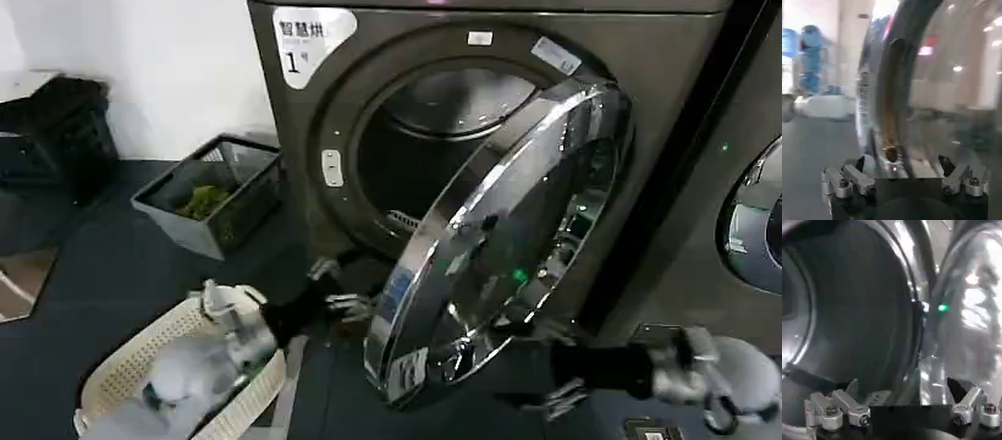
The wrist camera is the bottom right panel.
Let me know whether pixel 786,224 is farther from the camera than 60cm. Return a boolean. false
